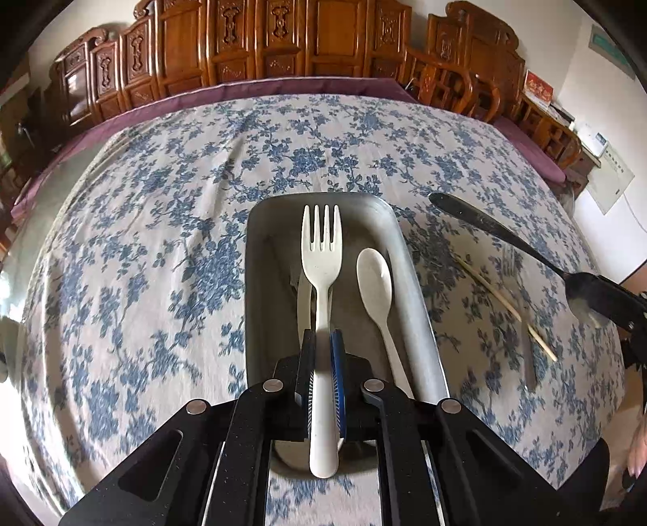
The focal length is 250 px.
**Question:** is the wooden chopstick @ x=497, y=294 further away than 0.46 meters from cam
**Answer:** No

**Question:** Guess how far the blue-flowered tablecloth @ x=162, y=243 is from the lens. I need it in meters.
**Answer:** 0.236 meters

**Question:** Which one is closer up, the white plastic spoon @ x=374, y=279 or the grey metal tray @ x=421, y=308?
**Answer:** The grey metal tray

